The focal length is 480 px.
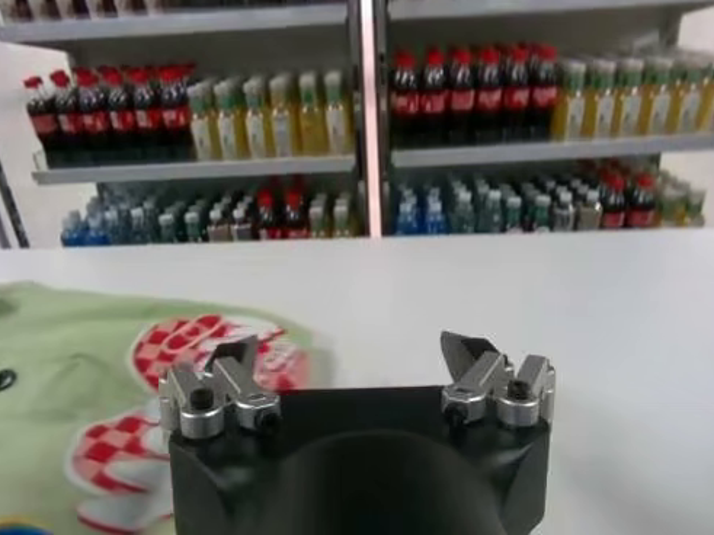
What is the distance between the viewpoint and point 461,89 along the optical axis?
123.0cm

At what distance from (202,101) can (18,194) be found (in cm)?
135.9

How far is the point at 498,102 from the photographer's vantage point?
122.8cm

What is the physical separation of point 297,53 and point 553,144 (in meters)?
0.803

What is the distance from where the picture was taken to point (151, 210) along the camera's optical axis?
1.401 m

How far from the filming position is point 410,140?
1.281 meters

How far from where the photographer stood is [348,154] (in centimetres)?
128.2

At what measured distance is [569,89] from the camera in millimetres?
1205

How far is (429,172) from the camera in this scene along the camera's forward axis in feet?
4.944

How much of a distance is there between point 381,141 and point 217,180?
620 millimetres

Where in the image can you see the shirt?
(51, 378)

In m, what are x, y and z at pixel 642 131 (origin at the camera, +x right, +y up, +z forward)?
(0.743, 0.354, 1.227)

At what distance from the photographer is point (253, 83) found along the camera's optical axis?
1253 millimetres

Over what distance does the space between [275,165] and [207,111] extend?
228mm

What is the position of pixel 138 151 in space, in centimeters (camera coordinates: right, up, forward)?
(-60.0, 31.8, 131.1)
